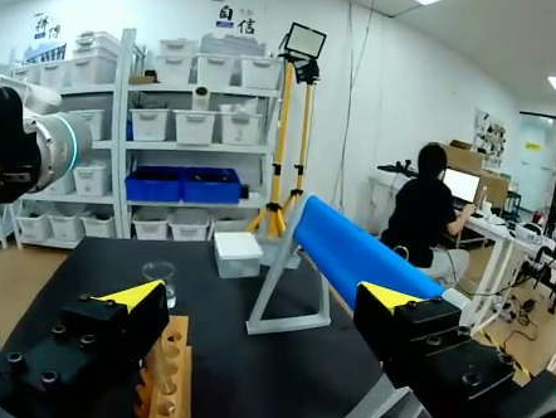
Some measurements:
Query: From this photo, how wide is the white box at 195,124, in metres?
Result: Probably around 0.252 m.
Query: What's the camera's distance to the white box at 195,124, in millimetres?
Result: Roughly 1706 mm.
